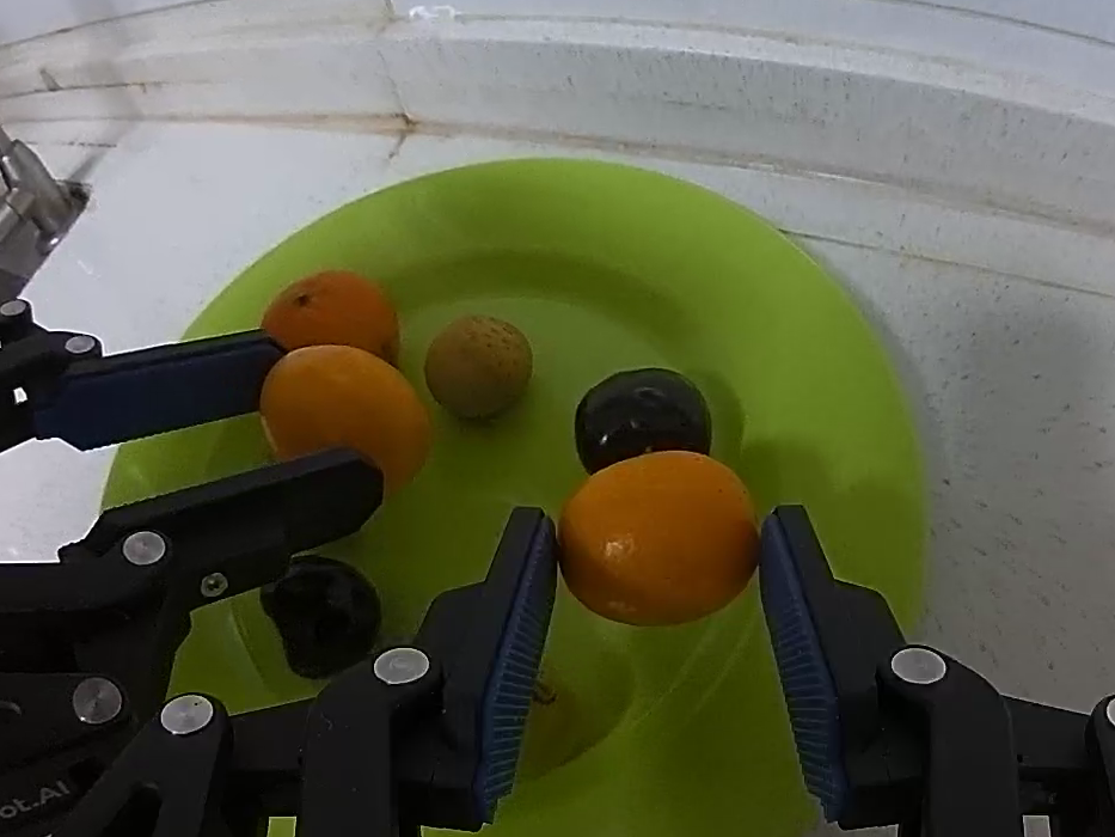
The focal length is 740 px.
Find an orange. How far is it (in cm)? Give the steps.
Position in the image: (656, 533)
Edges: (659, 452), (659, 624)
Apparent size = 624 - 452 = 172 px
True size ≈ 2.9 cm
Depth = focal length × true size / apparent size = 740 × 2.9 / 172 = 12.5 cm
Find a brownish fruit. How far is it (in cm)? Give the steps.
Position in the image: (477, 366)
Edges: (424, 367), (531, 367)
Apparent size = 531 - 424 = 107 px
True size ≈ 2.8 cm
Depth = focal length × true size / apparent size = 740 × 2.8 / 107 = 19.4 cm
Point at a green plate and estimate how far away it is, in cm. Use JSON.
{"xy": [656, 793], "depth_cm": 12.4}
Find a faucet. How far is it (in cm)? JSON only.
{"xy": [38, 200], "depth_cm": 28.6}
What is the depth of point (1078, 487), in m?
0.166
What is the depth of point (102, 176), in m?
0.311
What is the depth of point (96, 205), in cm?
29.4
